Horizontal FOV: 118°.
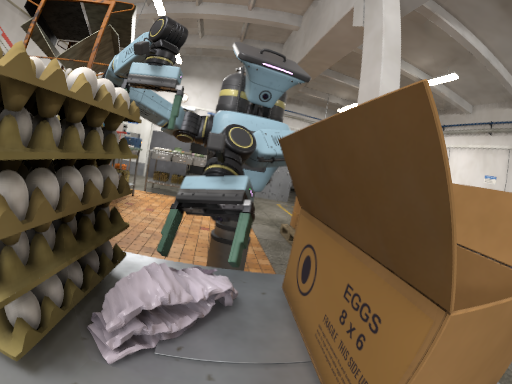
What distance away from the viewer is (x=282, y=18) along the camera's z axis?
4.18 meters

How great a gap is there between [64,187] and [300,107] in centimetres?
797.5

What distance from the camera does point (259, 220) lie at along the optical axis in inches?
166.91

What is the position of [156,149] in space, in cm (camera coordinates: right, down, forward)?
(-200.7, -85.7, 467.2)

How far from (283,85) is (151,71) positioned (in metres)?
0.50

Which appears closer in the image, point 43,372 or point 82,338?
point 43,372

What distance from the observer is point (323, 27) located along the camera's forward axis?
9.847 feet

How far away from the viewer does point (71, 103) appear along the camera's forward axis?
0.673ft

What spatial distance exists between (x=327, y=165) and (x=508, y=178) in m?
5.25

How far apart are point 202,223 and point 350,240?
324.0 centimetres

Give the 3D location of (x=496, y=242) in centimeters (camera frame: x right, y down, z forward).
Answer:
(36.1, 7.6, 24.0)

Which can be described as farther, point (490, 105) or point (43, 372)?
point (490, 105)

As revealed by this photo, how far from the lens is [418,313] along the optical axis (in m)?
0.12

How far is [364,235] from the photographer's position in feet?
0.65

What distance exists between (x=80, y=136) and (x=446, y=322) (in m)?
0.38

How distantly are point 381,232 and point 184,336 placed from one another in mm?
252

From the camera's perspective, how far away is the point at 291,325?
0.33 metres

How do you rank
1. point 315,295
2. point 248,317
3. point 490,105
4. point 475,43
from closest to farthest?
point 315,295, point 248,317, point 475,43, point 490,105

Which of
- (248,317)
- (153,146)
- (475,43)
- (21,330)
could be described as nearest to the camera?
(21,330)

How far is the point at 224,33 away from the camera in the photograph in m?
5.28

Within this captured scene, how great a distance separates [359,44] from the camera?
2.92 meters

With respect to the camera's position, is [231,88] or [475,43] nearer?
[231,88]

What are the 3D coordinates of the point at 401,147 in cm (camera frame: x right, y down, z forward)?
(7.6, -2.3, 11.2)
